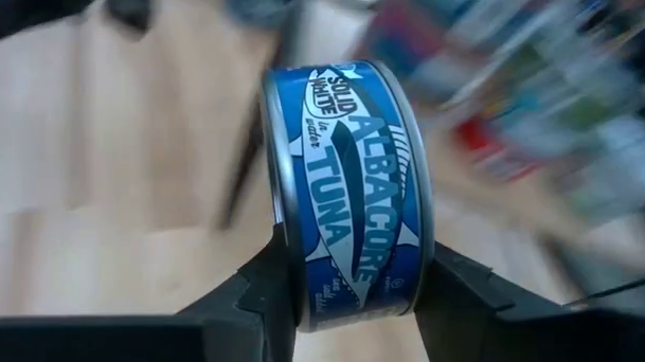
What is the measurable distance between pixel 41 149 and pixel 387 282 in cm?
32.7

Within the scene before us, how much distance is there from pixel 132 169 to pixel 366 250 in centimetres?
29.9

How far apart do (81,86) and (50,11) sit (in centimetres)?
15.1

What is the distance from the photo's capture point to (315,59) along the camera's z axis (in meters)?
0.283

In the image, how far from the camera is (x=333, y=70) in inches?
3.58

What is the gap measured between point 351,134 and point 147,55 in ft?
1.338

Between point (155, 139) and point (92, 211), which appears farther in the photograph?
point (155, 139)

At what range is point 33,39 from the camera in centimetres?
34.3

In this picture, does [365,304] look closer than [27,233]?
Yes

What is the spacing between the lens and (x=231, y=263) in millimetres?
303

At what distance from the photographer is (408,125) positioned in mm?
82

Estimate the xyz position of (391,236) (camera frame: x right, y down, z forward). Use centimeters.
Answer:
(1.6, 1.3, 7.7)

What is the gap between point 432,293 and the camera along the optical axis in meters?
0.080

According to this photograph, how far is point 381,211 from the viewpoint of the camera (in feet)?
0.251

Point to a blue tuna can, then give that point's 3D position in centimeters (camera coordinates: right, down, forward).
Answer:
(355, 194), at (0.7, 0.3, 7.6)

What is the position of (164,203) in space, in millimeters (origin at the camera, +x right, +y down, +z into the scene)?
(-141, 20, 307)

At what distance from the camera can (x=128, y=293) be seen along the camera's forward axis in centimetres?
25.3

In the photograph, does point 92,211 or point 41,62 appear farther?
point 41,62
